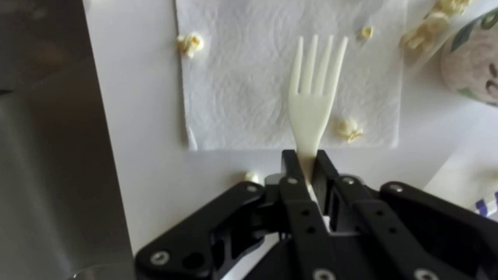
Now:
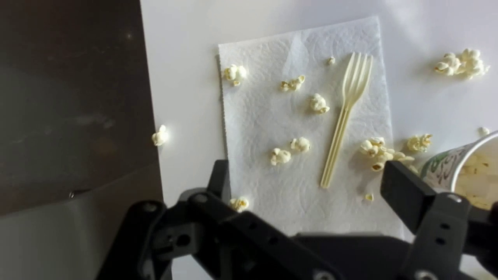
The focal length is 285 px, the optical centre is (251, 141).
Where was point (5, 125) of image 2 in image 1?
out of view
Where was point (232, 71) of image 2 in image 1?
out of view
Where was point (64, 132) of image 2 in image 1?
out of view
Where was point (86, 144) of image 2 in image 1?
[14, 39]
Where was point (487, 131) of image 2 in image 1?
out of view
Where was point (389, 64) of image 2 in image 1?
out of view
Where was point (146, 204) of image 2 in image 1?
on the gripper
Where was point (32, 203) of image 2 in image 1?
out of view
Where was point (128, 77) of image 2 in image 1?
out of view
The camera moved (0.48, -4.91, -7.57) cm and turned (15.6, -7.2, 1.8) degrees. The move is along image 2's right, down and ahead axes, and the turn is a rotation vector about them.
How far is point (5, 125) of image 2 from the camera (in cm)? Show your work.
In image 1: out of view, so can't triangulate
Estimated depth: about 137.8 cm
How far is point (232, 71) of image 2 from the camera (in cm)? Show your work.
In image 1: out of view, so can't triangulate
Estimated depth: about 33.8 cm
